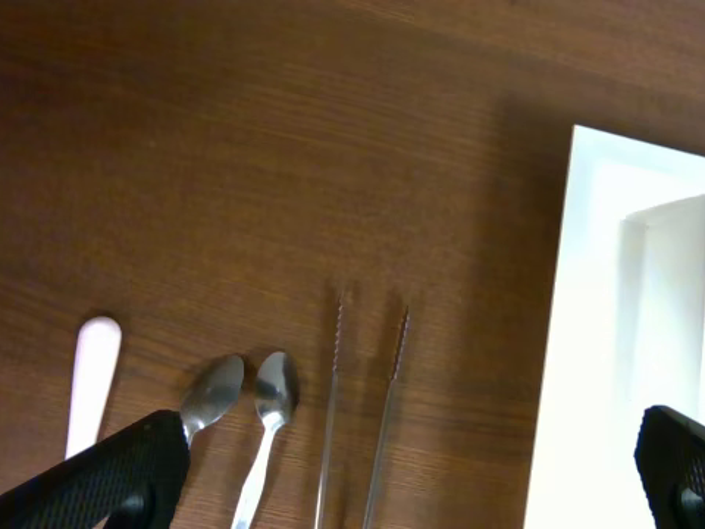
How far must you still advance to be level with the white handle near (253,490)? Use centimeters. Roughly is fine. 11
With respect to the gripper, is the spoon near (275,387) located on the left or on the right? left
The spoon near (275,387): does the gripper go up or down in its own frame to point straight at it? down
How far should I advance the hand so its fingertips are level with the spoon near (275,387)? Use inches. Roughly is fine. 6
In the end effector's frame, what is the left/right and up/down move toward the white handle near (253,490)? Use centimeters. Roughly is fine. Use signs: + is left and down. [+9, +16]
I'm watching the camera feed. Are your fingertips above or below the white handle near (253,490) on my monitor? above
